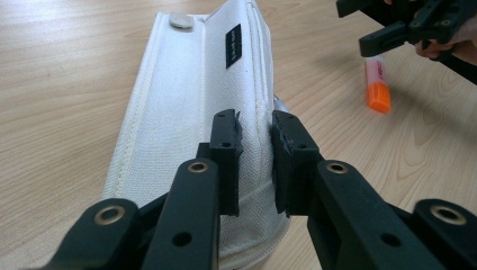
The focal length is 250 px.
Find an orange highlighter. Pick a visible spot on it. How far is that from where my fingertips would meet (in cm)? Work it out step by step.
Where the fingertips would meet: at (260, 139), depth ~ 11.2 cm
Orange highlighter: at (378, 93), depth ~ 29.6 cm
Ahead = object depth - fingertip depth = 29.6 - 11.2 = 18.4 cm
Right of the fingertips ~ 16.1 cm
Down from the fingertips ~ -5.2 cm
Distance = sqrt(ahead**2 + right**2 + down**2) = sqrt(18.4**2 + 16.1**2 + (-5.2)**2) = 25.0 cm
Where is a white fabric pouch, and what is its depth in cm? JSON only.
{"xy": [206, 74], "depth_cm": 21.2}
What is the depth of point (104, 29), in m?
0.25
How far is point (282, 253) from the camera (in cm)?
16.3
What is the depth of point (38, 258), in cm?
12.7
